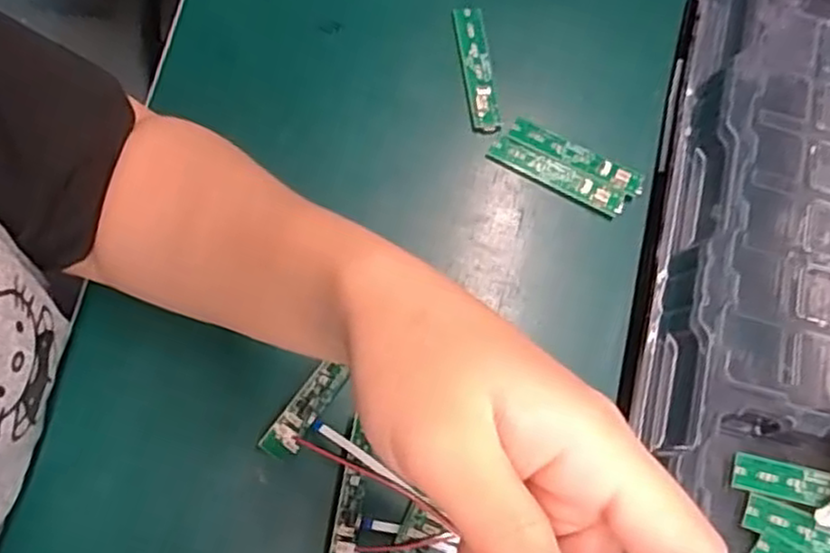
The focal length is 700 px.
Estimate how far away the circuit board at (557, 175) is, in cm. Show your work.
Endpoints: (491, 144), (623, 208)
Physical size ~ 8.7 cm
Size in the image = sqrt((623 - 491)**2 + (208 - 144)**2) = 147 px
Depth = focal length * physical size / size in the image = 700 * 8.7 / 147 = 41.4 cm
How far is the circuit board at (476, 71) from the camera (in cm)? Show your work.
Endpoints: (465, 7), (488, 135)
Physical size ~ 8.0 cm
Size in the image = sqrt((488 - 465)**2 + (135 - 7)**2) = 130 px
Depth = focal length * physical size / size in the image = 700 * 8.0 / 130 = 43.1 cm
